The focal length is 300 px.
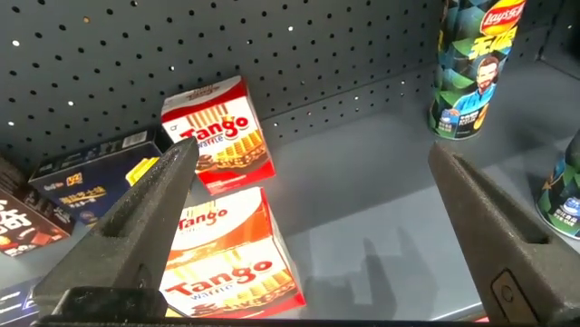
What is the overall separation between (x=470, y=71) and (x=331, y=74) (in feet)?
0.538

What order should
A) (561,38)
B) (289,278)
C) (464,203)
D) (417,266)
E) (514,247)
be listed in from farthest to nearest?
(561,38), (417,266), (289,278), (464,203), (514,247)

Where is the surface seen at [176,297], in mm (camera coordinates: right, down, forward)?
(-83, 96, 215)

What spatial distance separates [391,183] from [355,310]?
161 mm

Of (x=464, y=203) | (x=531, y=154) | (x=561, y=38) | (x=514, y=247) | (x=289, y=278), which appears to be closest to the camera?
(x=514, y=247)

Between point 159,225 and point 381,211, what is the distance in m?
0.301

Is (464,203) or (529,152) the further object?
(529,152)

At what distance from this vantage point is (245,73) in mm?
375

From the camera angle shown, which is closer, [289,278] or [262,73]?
[289,278]

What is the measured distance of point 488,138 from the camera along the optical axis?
1.298 feet

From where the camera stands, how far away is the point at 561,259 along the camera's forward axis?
70 mm

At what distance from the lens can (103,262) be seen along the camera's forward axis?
68 mm

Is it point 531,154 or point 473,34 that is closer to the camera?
point 473,34

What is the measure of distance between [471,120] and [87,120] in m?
0.474

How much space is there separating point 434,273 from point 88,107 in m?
0.422

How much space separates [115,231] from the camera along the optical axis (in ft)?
0.258

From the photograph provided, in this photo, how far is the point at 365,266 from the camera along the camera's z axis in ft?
1.013

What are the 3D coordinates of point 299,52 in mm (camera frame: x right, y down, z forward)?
(11, -141, 375)

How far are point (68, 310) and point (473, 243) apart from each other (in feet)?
0.348

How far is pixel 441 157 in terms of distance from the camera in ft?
0.369

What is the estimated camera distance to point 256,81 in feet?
1.268

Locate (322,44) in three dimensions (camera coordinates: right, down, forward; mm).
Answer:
(39, -151, 376)

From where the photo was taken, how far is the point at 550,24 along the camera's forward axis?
442 millimetres
